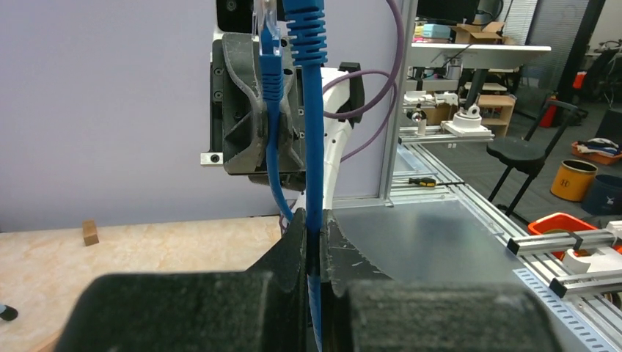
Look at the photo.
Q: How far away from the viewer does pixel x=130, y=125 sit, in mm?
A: Estimated at 733 millimeters.
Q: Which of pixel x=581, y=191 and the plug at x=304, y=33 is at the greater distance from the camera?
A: Pixel x=581, y=191 is the farther one.
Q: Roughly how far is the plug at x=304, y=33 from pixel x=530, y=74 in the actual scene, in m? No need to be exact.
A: I get 5.50 meters.
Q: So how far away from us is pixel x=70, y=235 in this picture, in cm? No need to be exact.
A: The depth is 74 centimeters.
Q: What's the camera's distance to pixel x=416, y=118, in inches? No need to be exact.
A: 51 inches.
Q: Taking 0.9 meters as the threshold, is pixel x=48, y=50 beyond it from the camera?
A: no
